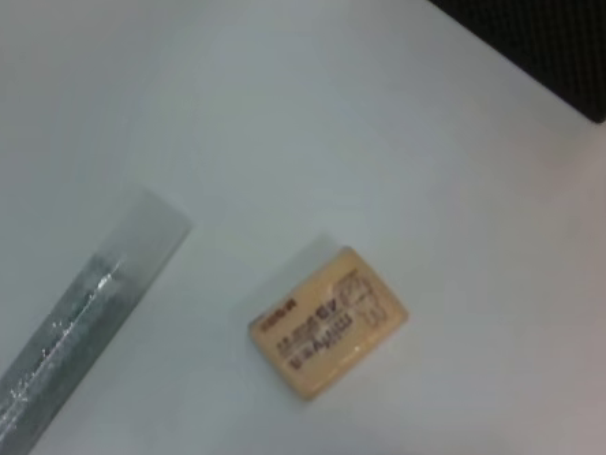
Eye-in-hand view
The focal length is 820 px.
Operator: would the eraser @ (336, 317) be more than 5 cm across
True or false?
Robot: False
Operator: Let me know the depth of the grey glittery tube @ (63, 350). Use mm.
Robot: Approximately 196 mm
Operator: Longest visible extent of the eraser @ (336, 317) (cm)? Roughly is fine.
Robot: Approximately 3 cm
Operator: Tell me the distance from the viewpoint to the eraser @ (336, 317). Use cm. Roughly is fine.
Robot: Approximately 19 cm
